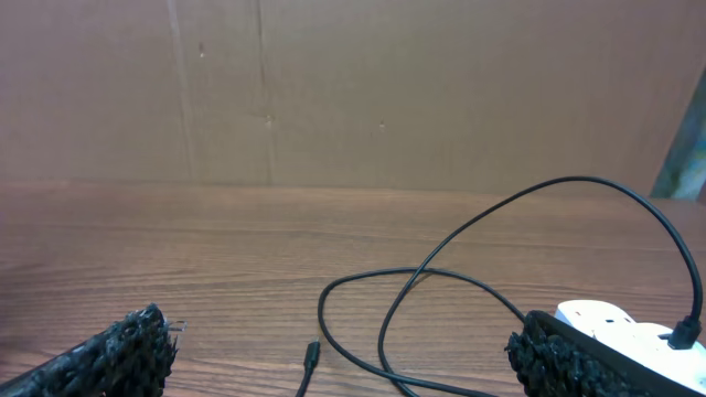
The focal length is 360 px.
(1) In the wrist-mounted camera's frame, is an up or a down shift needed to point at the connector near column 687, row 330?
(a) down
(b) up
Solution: (a)
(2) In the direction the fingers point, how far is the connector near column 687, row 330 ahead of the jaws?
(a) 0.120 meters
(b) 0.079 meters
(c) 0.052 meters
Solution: (a)
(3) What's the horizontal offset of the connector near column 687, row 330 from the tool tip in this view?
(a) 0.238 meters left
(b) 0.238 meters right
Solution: (b)
